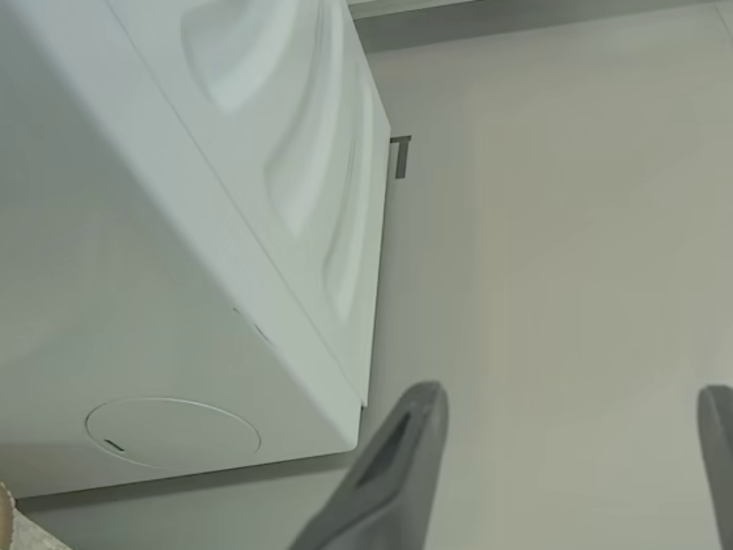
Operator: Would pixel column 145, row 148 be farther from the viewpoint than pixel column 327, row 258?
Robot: no
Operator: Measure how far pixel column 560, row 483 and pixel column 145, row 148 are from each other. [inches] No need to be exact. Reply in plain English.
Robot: Approximately 14 in.
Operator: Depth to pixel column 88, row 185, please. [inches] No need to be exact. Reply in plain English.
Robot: Around 13 in.
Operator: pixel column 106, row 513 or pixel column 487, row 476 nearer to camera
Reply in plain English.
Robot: Pixel column 487, row 476.
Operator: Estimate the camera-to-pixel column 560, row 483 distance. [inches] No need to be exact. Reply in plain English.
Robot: That's 18 in.
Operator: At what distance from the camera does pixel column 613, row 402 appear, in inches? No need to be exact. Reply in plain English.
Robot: The camera is 19 in from pixel column 613, row 402.
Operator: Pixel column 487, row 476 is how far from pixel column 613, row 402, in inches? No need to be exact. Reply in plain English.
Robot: It's about 5 in.
